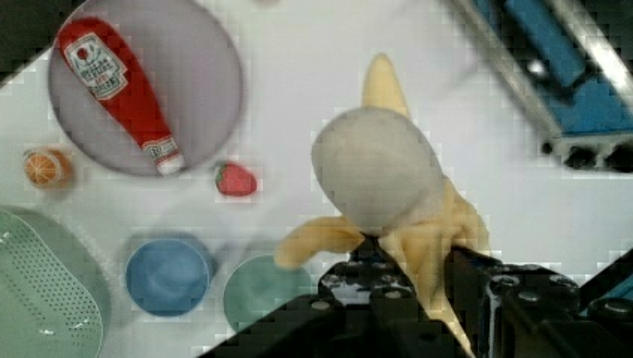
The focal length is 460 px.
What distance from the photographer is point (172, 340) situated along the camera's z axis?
1.694ft

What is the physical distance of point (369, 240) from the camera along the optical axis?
0.529ft

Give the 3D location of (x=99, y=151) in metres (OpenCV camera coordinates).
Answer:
(-0.255, -0.028, 0.525)

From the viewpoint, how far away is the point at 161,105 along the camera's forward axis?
1.700ft

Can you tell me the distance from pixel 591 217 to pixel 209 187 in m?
0.420

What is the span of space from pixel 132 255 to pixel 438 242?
44.6 cm

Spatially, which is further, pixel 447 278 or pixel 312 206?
pixel 312 206

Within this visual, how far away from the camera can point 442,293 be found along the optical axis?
15.9 centimetres

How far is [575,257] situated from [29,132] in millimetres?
629

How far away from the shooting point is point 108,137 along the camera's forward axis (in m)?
0.524

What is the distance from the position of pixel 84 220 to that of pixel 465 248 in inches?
19.36

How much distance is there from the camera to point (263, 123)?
0.517m

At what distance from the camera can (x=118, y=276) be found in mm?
524

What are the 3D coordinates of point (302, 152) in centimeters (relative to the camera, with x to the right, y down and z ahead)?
(-2.3, -2.6, 51.5)

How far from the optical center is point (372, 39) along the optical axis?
0.515 m

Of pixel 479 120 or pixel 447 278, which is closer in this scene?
pixel 447 278

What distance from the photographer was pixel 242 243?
51.5 centimetres

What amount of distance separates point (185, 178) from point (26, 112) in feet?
0.670

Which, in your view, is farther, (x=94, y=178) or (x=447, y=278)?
(x=94, y=178)

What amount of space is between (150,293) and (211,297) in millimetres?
68

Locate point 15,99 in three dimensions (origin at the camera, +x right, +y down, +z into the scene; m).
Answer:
(-0.358, -0.090, 0.536)
